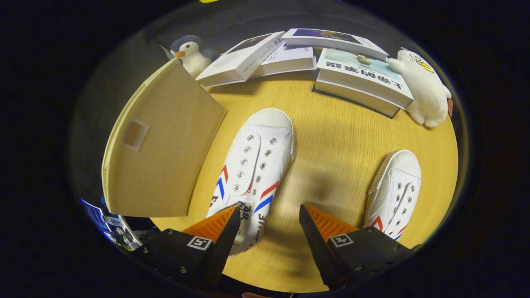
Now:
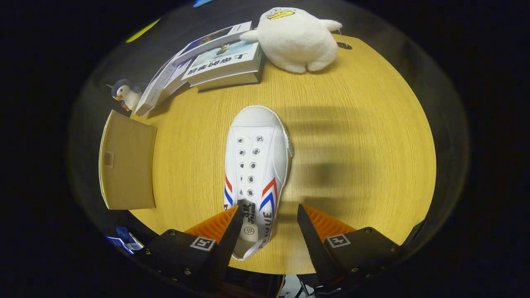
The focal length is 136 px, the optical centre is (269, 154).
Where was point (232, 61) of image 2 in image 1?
[390, 86]
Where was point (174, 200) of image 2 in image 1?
hidden
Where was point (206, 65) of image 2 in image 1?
[354, 68]
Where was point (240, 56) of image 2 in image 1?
[395, 85]
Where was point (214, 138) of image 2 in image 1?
[343, 166]
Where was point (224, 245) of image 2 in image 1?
on the gripper
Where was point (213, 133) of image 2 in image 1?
[343, 158]
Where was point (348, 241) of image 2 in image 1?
on the gripper
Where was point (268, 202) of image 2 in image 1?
moved
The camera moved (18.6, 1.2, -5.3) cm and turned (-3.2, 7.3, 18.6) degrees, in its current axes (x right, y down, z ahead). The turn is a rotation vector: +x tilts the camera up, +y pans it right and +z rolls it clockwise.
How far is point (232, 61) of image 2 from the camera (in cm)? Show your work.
Match in image 1: (390, 86)
Lens distortion: too large to triangulate
Depth by eye: about 17.8 cm
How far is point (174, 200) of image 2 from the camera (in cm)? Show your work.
Match in image 1: hidden, so can't triangulate
Depth by eye: about 25.0 cm
